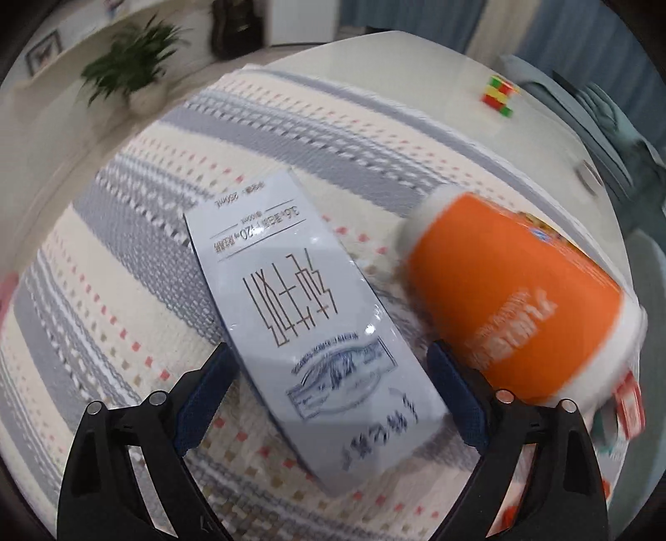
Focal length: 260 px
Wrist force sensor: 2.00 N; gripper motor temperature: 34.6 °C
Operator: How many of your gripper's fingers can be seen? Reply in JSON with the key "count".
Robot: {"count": 2}
Operator: The point at column 334, row 269 — depth? Reply in plain English.
Robot: About 0.094 m.
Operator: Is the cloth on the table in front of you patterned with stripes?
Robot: Yes, the cloth has a striped pattern.
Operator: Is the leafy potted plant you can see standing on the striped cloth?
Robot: No, the plant is off in the background, away from the cloth.
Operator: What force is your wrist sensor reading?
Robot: My wrist force sensor is reading 2.00 N.
Operator: Answer this for the image: the point at column 204, row 133 closer to the camera than the point at column 259, row 338?
Robot: Nope.
Operator: Along the viewing direction, how far away is the pale carton @ column 308, row 316? Reply in plain English.
Robot: It's 0.087 m away.
